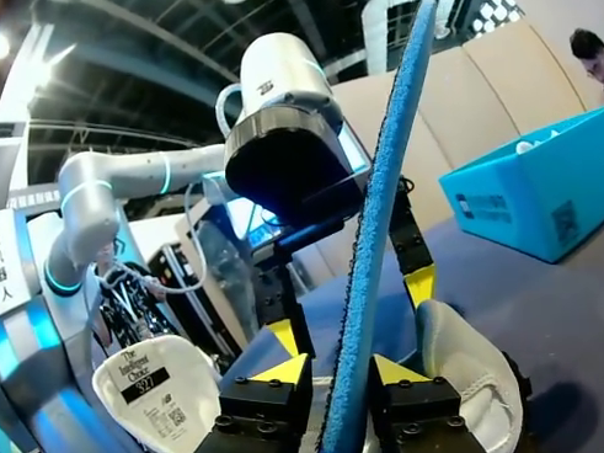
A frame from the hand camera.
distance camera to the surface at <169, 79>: 369.5 centimetres
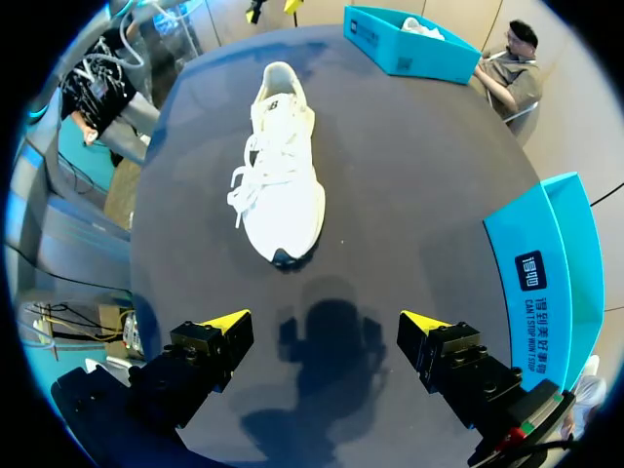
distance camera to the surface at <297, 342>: 23.5 centimetres
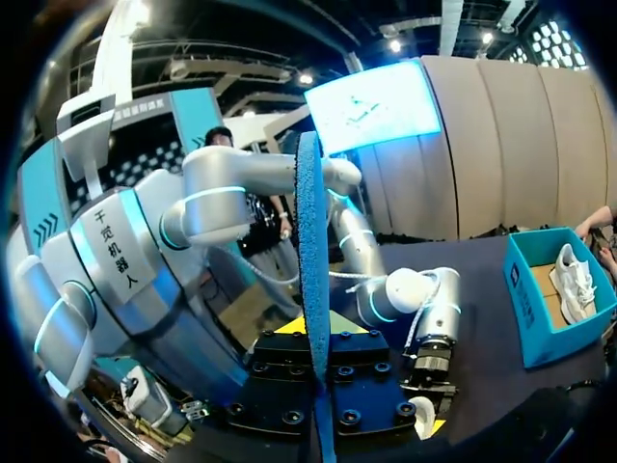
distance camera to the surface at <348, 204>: 59.9 centimetres
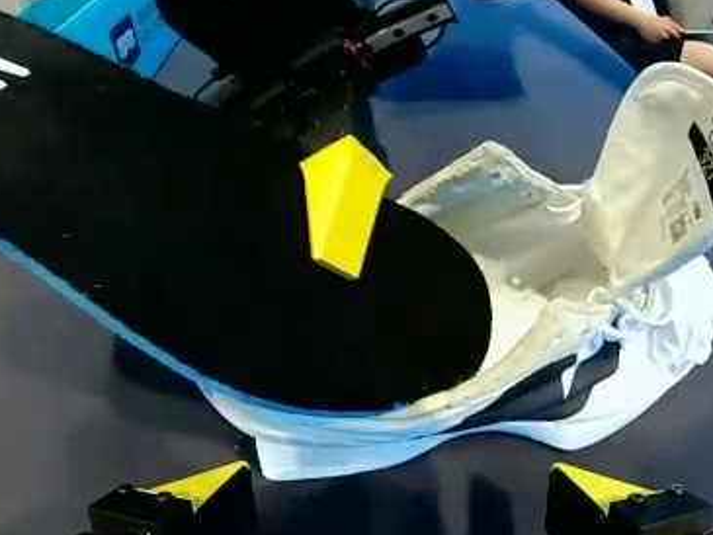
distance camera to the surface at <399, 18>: 14.9 centimetres
